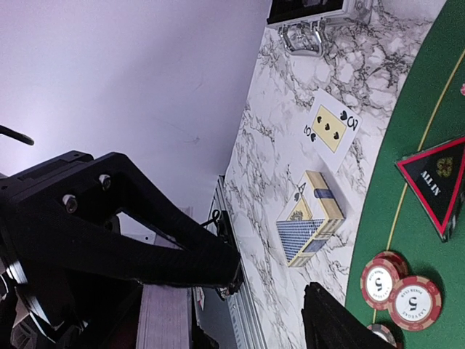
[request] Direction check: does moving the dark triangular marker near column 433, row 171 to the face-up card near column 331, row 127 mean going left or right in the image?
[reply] Left
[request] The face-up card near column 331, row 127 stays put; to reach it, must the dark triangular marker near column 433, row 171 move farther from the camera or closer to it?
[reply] Farther
